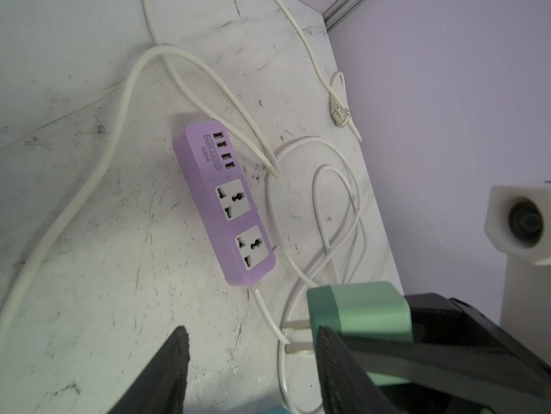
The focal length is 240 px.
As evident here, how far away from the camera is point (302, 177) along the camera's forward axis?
386 millimetres

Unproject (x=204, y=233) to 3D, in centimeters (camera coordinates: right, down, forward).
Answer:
(-7.5, 2.6, 25.0)

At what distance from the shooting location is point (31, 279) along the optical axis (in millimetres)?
151

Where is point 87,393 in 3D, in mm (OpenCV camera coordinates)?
(-132, 122, 164)

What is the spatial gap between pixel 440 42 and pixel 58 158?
0.639 m

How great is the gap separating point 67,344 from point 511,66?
2.258 ft

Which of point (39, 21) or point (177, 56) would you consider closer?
point (39, 21)

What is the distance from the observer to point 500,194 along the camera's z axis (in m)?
0.129

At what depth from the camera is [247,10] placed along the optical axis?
1.230 feet

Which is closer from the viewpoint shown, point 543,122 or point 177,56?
point 177,56

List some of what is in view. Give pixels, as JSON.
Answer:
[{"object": "white cord", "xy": [58, 228]}]

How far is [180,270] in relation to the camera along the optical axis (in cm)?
22.6

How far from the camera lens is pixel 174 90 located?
258mm

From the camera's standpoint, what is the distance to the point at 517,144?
45.5 cm

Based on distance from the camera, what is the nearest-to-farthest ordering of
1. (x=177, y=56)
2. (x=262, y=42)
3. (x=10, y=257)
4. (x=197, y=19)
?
1. (x=10, y=257)
2. (x=177, y=56)
3. (x=197, y=19)
4. (x=262, y=42)

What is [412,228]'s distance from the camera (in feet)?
1.912

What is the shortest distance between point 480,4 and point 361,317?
598mm

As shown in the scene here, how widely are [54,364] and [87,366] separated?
20 mm
